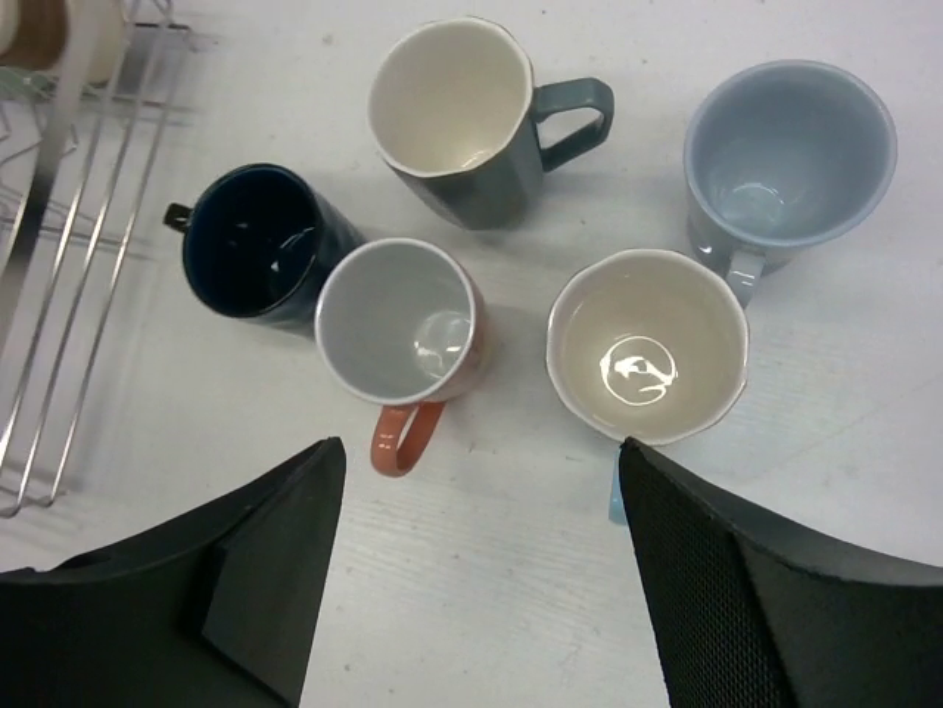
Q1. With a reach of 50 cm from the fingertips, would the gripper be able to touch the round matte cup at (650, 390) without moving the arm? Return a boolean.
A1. true

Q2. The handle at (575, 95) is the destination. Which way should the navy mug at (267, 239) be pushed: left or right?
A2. right

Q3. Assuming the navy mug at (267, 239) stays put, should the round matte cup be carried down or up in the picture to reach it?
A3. up

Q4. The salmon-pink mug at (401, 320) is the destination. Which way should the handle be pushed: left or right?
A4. left

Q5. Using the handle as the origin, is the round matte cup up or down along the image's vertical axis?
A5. down

